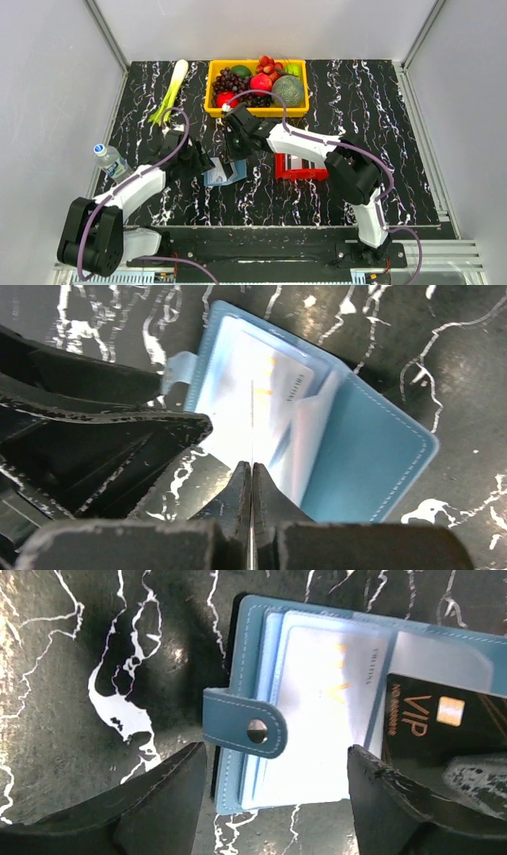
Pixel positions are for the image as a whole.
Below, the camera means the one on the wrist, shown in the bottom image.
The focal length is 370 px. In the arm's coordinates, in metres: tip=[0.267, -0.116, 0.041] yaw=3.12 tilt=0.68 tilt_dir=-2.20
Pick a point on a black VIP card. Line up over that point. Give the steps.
Black VIP card: pixel (457, 722)
Going straight down, the gripper lands at: (247, 724)
Error right in the picture ≈ 0.060 m
Error up in the picture ≈ 0.015 m
Picture right, in the arm's axes = (cos(yaw), sin(yaw)) = (cos(3.12), sin(3.12)) = (-1.000, 0.022)
Picture up, in the arm's axes = (-sin(yaw), cos(yaw)) = (-0.022, -1.000)
Move = error right × picture right + error up × picture up = 0.060 × (-1.000, 0.022) + 0.015 × (-0.022, -1.000) = (-0.060, -0.014) m
New position = tip + move = (0.267, -0.116) + (-0.060, -0.014) = (0.207, -0.130) m
Length of the move = √((-0.060)² + (-0.014)²) = 0.062 m
Already lined up (within 0.02 m)? 0.062 ≥ 0.02, so no
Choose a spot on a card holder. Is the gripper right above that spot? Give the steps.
Card holder: pixel (315, 710)
Going straight down, the gripper lands at: (247, 724)
Error right in the picture ≈ 0.030 m
Error up in the picture ≈ 0.006 m
Picture right, in the arm's axes = (cos(yaw), sin(yaw)) = (cos(3.12), sin(3.12)) = (-1.000, 0.022)
Picture up, in the arm's axes = (-sin(yaw), cos(yaw)) = (-0.022, -1.000)
Move = error right × picture right + error up × picture up = 0.030 × (-1.000, 0.022) + 0.006 × (-0.022, -1.000) = (-0.030, -0.005) m
New position = tip + move = (0.267, -0.116) + (-0.030, -0.005) = (0.237, -0.121) m
Length of the move = √((-0.030)² + (-0.005)²) = 0.030 m
Lined up (within 0.02 m)? 0.030 ≥ 0.02, so no
